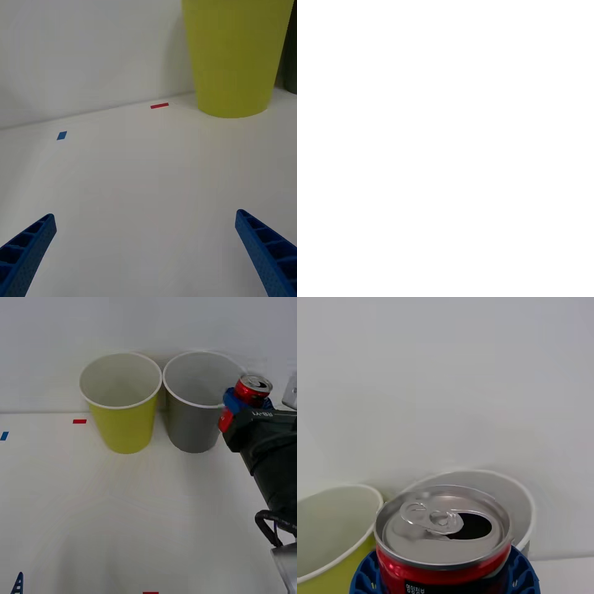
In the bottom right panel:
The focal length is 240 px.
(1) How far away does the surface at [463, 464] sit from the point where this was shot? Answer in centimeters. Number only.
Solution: 40.3
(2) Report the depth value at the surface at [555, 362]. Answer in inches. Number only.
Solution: 13.0
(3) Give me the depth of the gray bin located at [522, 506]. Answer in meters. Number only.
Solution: 0.324
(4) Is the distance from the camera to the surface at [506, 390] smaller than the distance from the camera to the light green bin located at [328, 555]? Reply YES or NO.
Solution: YES
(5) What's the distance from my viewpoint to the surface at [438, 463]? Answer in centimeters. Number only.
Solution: 40.5
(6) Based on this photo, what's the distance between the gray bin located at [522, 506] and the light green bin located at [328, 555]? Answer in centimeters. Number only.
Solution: 35.8
